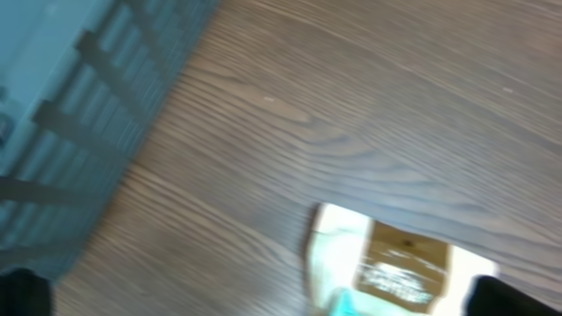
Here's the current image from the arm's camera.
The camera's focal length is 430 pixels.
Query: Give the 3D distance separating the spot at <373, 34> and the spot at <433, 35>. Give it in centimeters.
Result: Roughly 6.2 centimetres.
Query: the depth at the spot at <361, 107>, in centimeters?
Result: Roughly 43.0 centimetres.
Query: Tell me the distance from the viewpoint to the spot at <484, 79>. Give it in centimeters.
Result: Roughly 44.4 centimetres.
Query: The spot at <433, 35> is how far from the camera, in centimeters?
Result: Roughly 44.9 centimetres.
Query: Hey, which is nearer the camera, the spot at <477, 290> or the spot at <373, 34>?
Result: The spot at <477, 290>.
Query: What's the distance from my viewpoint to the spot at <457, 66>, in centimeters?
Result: Roughly 44.5 centimetres.
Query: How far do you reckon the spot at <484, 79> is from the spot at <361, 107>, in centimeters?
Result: Roughly 12.9 centimetres.
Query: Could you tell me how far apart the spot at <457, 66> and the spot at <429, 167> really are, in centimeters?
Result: Roughly 11.0 centimetres.
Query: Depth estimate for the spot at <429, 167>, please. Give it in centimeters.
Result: Roughly 42.5 centimetres.
